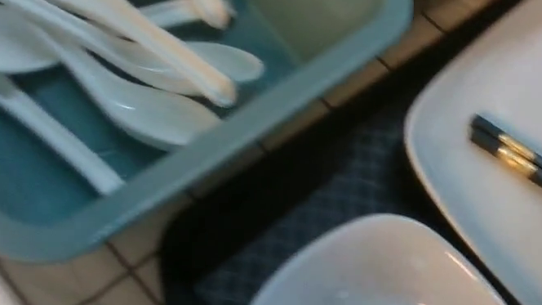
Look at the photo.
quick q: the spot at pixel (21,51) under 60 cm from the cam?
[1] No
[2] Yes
[2] Yes
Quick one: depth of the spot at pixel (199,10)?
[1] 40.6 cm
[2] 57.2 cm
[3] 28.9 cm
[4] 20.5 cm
[1] 40.6 cm
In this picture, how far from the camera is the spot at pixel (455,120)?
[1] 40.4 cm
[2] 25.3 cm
[1] 40.4 cm
